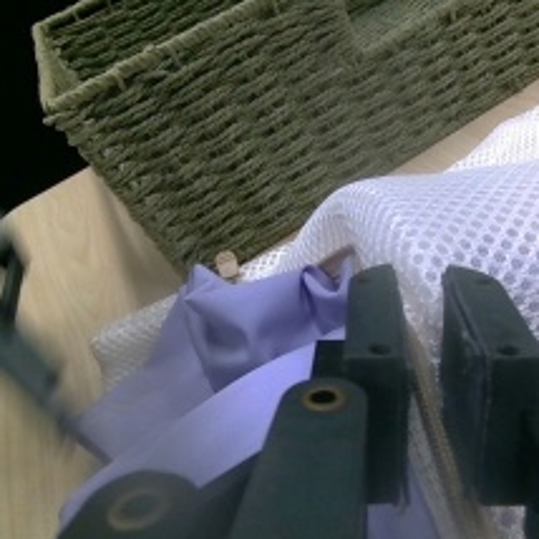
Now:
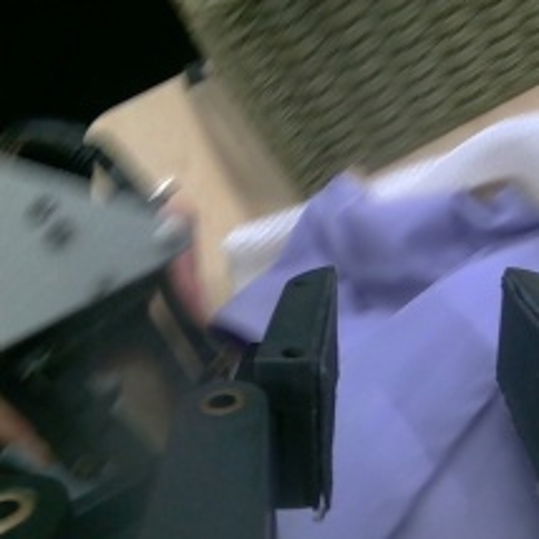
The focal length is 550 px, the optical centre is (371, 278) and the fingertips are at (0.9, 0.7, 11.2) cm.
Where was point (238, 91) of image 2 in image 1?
[107, 185]
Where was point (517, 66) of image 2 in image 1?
[399, 135]
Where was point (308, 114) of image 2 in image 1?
[181, 202]
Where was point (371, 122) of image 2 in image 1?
[251, 203]
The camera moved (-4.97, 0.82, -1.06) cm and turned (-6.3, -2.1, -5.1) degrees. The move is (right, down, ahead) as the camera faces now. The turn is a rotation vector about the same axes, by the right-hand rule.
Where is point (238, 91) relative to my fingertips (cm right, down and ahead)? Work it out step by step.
In image 1: (107, 185)
Lens distortion: small
Corrected for the turn = (107, 185) rotated by (6.3, 2.1, 5.1) degrees = (137, 101)
Shift in x = 137 − 238 = -101 px
Pixels from centre = 137 − 371 = -234 px
Depth = (focal length × move right − pixels from centre × move ahead) ÷ shift = (550 × (-4.97) − (-234) × (-1.06)) ÷ (-101) = (-2733.5 − 248.04) ÷ (-101) = -2981.54 ÷ (-101) = 29.5 cm
Right of the camera = (x − centre x) × depth ÷ focal length = (238 − 371) × 29.5 ÷ 550 = -7.1 cm
Down from the camera = (y − centre y) × depth ÷ focal length = (91 − 278) × 29.5 ÷ 550 = -10.0 cm
From the fingertips = (right, down, depth) − fingertips = (-7.1, -10.0, 29.5) − (0.9, 0.7, 11.2) = (-8.0, -10.7, 18.3) cm
Between the fingers? no
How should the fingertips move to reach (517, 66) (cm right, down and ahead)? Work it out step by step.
In image 1: (399, 135)
Lens distortion: small
Corrected for the turn = (399, 135) rotated by (6.3, 2.1, 5.1) degrees = (436, 72)
Shift in x = 436 − 517 = -81 px
Pixels from centre = 436 − 371 = 65 px
Depth = (focal length × move right − pixels from centre × move ahead) ÷ shift = (550 × (-4.97) − 65 × (-1.06)) ÷ (-81) = (-2733.5 − (-68.9)) ÷ (-81) = -2664.6 ÷ (-81) = 32.9 cm
Right of the camera = (x − centre x) × depth ÷ focal length = (517 − 371) × 32.9 ÷ 550 = 8.7 cm
Down from the camera = (y − centre y) × depth ÷ focal length = (66 − 278) × 32.9 ÷ 550 = -12.7 cm
From the fingertips = (right, down, depth) − fingertips = (8.7, -12.7, 32.9) − (0.9, 0.7, 11.2) = (7.8, -13.4, 21.7) cm
Between the fingers? no
